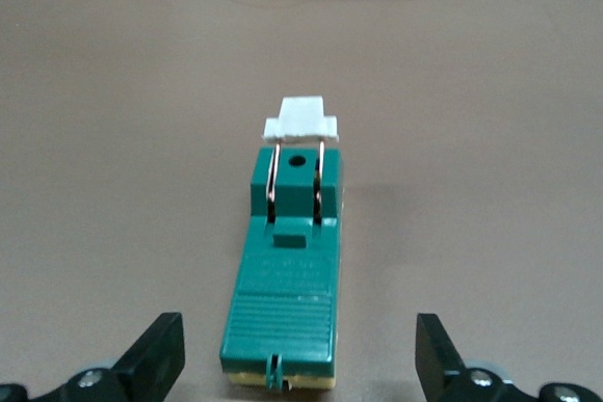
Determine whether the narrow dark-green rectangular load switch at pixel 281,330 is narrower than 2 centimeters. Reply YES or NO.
NO
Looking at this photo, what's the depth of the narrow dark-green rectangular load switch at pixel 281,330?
6.1 inches
